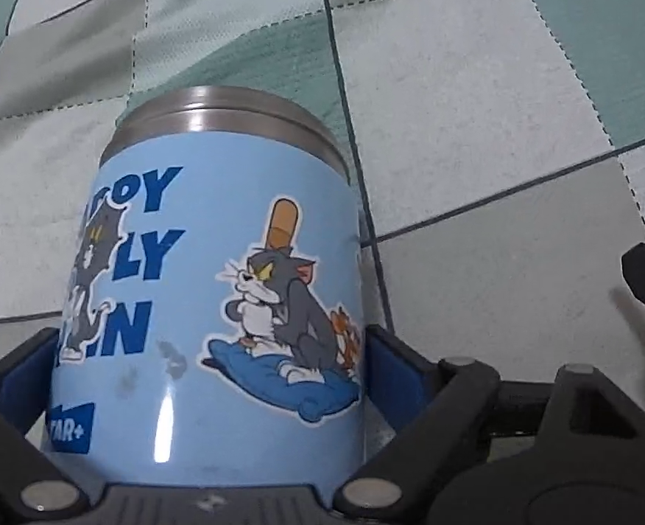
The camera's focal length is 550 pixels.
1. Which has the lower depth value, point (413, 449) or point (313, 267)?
Point (413, 449)
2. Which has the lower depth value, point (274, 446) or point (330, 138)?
Point (274, 446)
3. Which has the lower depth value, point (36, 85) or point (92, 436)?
Point (92, 436)
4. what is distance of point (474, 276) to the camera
Roughly 0.18 m
